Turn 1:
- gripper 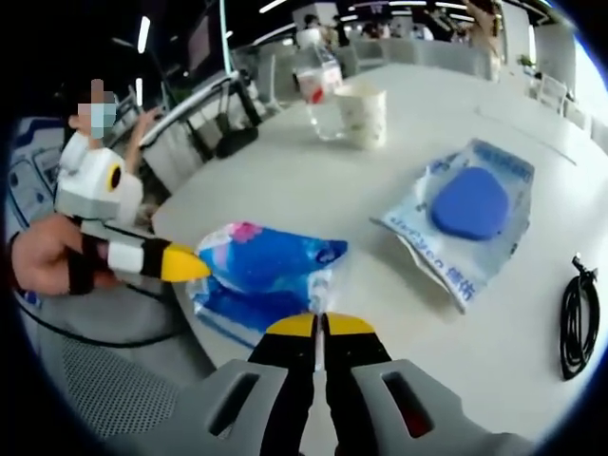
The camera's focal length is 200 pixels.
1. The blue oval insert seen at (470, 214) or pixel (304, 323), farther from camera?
the blue oval insert seen at (470, 214)
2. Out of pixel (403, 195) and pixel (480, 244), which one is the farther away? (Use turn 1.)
pixel (403, 195)
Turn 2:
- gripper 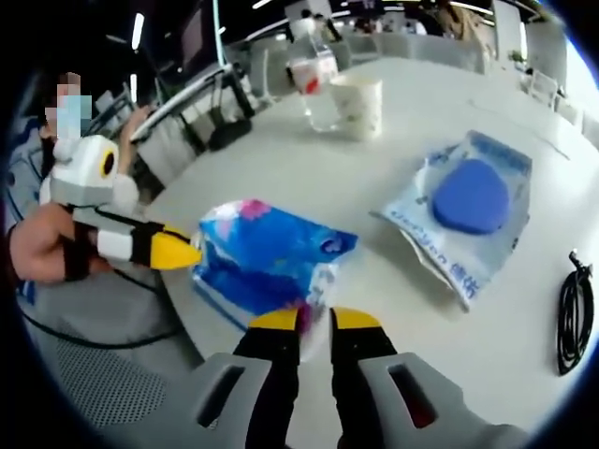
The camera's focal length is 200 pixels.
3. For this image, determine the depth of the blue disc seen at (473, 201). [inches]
around 5.2 inches
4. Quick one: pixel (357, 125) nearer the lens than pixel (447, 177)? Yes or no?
no
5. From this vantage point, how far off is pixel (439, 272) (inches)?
around 4.1 inches
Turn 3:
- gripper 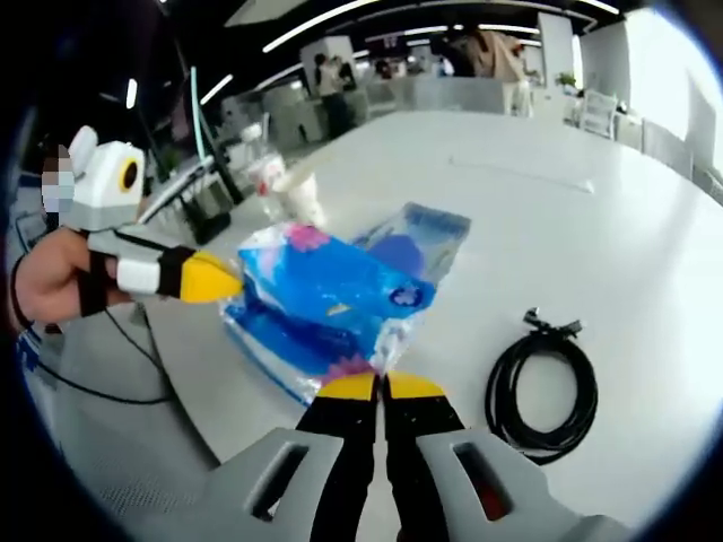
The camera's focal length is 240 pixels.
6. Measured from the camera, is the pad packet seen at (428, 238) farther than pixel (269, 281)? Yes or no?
yes
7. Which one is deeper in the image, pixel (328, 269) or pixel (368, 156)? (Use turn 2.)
pixel (368, 156)
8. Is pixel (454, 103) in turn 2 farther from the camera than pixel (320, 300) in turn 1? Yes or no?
yes
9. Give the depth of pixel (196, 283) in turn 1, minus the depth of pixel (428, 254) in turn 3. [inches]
-3.5 inches
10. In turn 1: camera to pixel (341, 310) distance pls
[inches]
around 5.3 inches
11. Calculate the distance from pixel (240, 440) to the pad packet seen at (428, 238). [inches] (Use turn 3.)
around 11.2 inches
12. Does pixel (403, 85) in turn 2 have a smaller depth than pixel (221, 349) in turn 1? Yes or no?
no
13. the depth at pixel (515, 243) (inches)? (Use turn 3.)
around 9.5 inches
